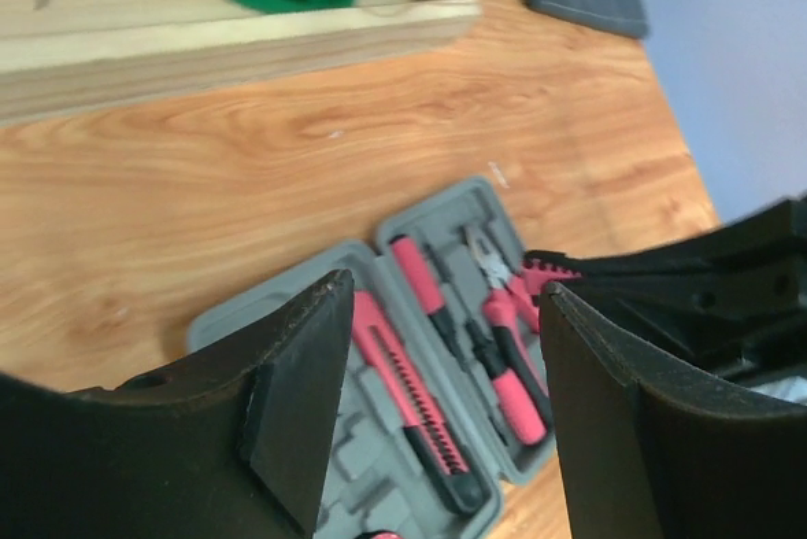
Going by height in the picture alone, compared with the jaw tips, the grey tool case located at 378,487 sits lower.
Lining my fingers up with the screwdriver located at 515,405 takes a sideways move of 4.8 cm to the right.
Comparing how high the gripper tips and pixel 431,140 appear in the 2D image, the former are lower.
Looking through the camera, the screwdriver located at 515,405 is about 37.5 cm away.
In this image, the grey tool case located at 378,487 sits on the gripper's left.
